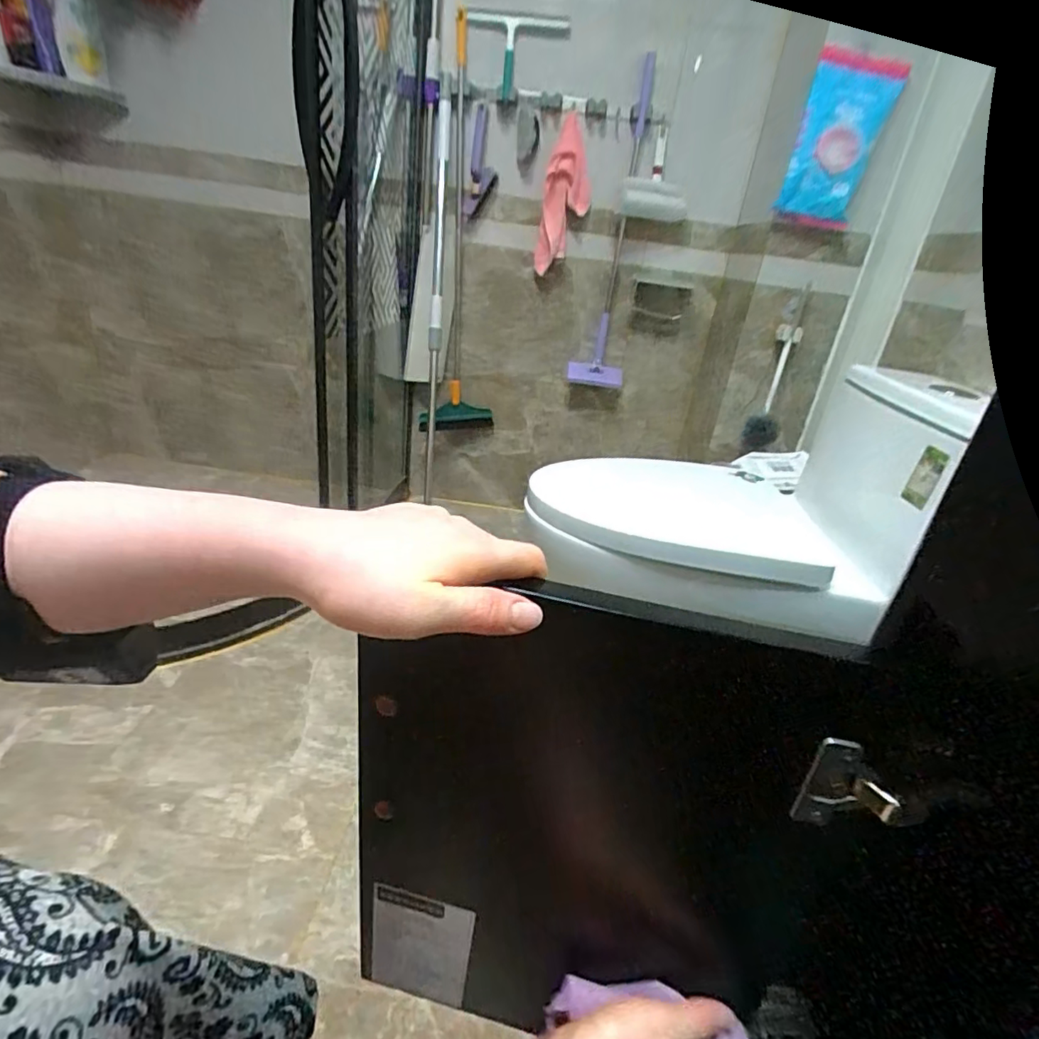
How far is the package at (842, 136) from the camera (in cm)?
104.8
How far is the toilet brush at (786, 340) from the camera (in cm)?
126.8
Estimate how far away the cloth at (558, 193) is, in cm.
133.8
